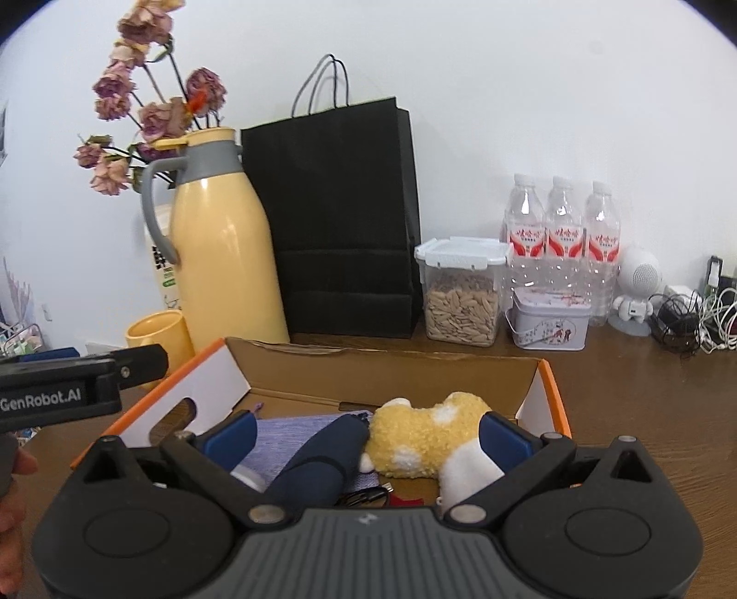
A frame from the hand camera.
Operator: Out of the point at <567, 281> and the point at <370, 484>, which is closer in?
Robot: the point at <370, 484>
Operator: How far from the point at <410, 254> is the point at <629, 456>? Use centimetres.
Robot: ~39.5 cm
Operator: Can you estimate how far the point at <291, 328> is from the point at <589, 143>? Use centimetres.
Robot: ~56.8 cm
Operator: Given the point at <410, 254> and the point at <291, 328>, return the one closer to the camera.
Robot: the point at <410, 254>
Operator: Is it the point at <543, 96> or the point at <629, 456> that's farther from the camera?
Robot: the point at <543, 96>
